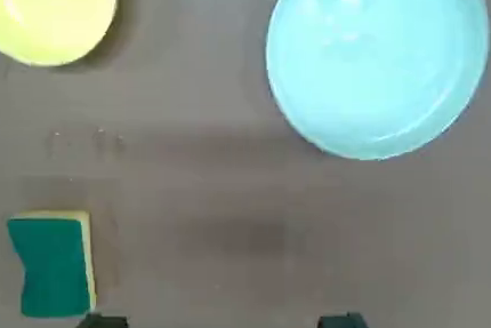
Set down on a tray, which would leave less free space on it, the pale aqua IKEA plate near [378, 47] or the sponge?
The pale aqua IKEA plate.
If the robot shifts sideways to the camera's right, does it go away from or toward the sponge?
Away from.
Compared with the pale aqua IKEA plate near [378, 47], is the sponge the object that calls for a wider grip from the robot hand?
No.
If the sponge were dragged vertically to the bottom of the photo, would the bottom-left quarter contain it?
Yes.
